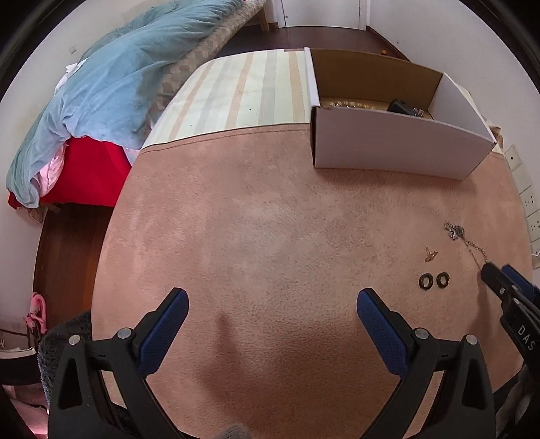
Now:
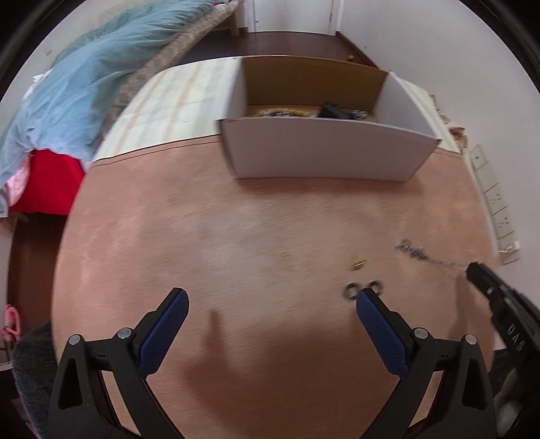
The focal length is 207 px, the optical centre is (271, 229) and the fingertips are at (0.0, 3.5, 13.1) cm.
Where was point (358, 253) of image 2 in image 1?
[429, 246]
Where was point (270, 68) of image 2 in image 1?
[337, 62]
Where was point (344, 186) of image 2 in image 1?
[414, 181]
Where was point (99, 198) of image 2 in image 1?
[154, 184]
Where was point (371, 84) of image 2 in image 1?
[428, 83]
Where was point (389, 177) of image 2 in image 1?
[450, 175]
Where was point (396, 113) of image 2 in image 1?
[452, 113]
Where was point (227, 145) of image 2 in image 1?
[315, 133]
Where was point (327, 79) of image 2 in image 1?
[389, 76]
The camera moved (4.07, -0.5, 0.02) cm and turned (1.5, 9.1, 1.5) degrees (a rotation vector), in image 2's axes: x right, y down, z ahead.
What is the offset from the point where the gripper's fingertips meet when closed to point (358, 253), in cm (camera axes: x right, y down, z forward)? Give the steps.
In image 1: (429, 246)
Lens distortion: too large to triangulate
Depth by eye ~ 15.8 cm
Right of the camera ~ 7.1 cm
Down from the camera ~ 2.0 cm
From the fingertips = (right, down, depth) - fingertips = (7.1, 2.0, 15.8) - (0.0, 3.5, 13.1) = (7.1, -1.5, 2.7) cm
If I closed now, would that point be between the fingertips? no
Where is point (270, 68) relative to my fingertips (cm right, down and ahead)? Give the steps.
In image 1: (337, 62)
Lens distortion: too large to triangulate
Depth by eye ~ 17.5 cm
Right of the camera ~ -0.1 cm
Down from the camera ~ -17.4 cm
From the fingertips = (right, down, depth) - fingertips = (-0.1, -17.4, 17.5) - (0.0, 3.5, 13.1) = (-0.1, -20.9, 4.4) cm
If I closed now, would that point be between the fingertips? no
